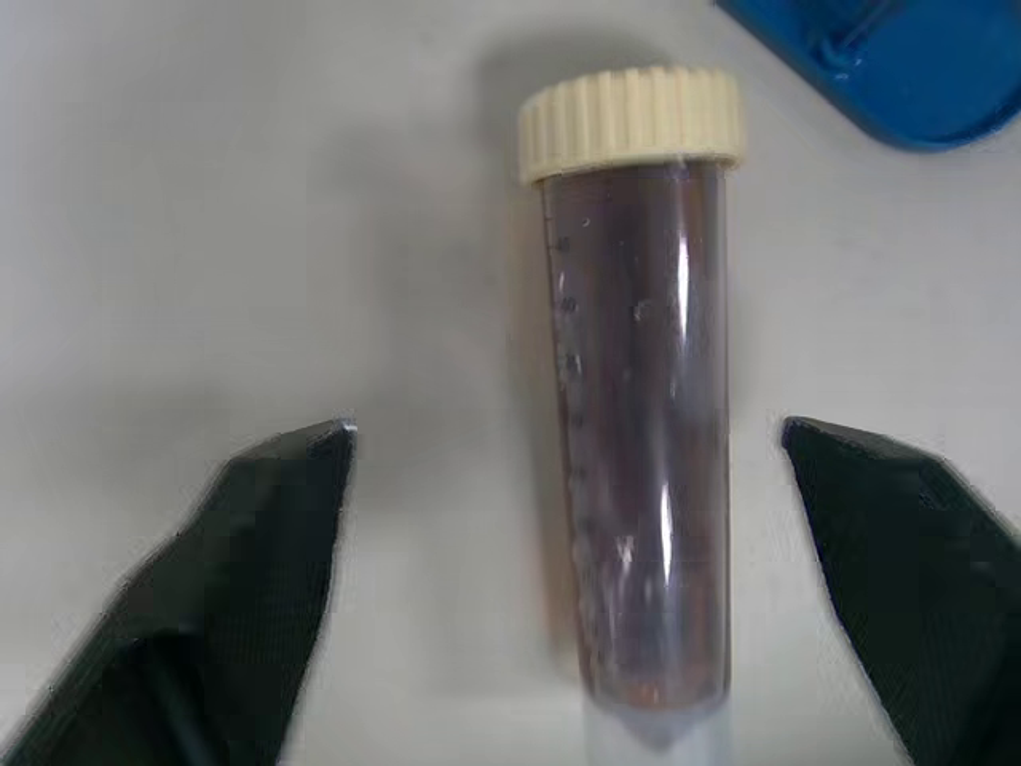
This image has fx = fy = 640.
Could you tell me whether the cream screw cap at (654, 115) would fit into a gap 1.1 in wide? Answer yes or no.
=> yes
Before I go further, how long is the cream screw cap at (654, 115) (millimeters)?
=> 34 mm
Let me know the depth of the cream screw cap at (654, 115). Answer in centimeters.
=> 9 cm
